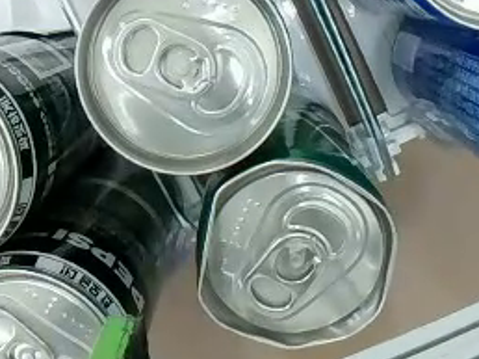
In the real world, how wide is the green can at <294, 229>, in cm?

5.3cm

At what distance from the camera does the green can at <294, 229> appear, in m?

0.161m

